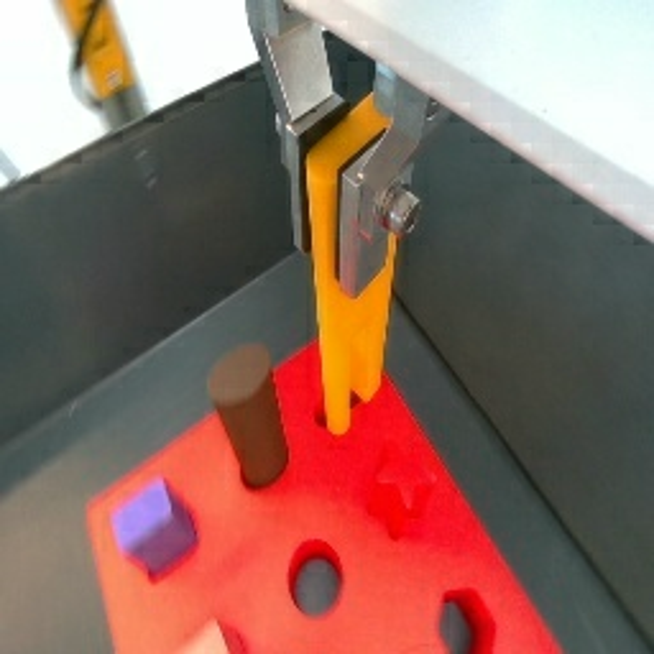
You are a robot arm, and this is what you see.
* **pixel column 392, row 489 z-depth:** 24 cm
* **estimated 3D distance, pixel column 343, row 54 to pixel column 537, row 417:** 30 cm
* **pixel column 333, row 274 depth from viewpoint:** 15 cm
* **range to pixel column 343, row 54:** 37 cm
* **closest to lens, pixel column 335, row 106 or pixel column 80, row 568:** Pixel column 335, row 106
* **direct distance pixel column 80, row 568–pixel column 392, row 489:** 25 cm
